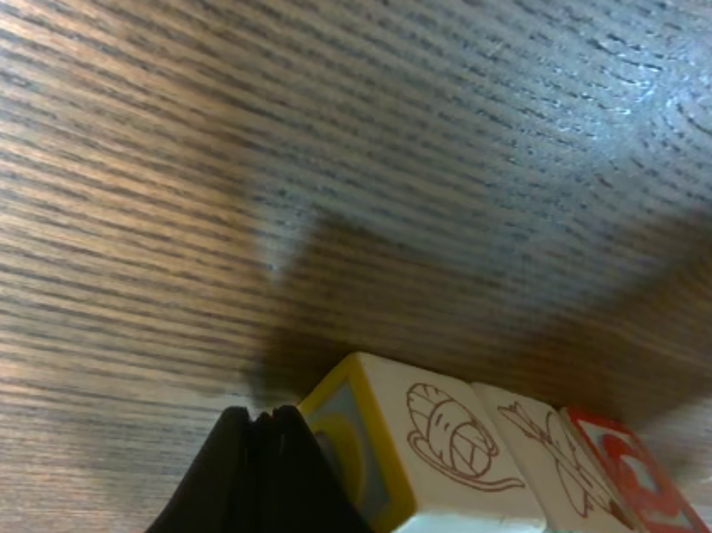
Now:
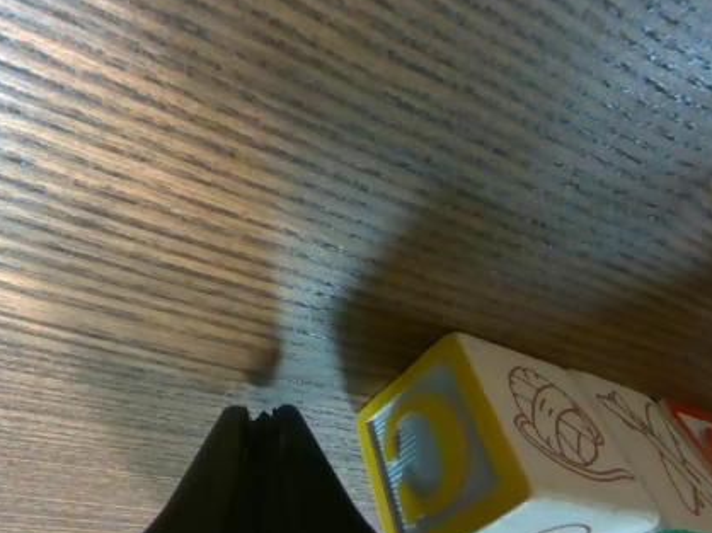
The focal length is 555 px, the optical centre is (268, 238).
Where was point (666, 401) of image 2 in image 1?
[568, 409]
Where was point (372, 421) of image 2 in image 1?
hidden
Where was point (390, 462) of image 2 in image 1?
hidden
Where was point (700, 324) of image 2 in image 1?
[581, 331]
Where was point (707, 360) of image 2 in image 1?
[596, 364]
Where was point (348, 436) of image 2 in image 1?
hidden
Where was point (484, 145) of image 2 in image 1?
[338, 177]
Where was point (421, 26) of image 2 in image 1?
[255, 72]
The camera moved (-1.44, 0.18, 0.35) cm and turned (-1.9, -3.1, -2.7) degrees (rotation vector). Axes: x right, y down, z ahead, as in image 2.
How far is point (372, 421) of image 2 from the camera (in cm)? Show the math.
Match in image 1: hidden, so can't triangulate
Estimated depth ≈ 10.5 cm
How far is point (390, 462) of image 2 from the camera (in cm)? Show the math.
Match in image 1: hidden, so can't triangulate
Estimated depth ≈ 9.7 cm
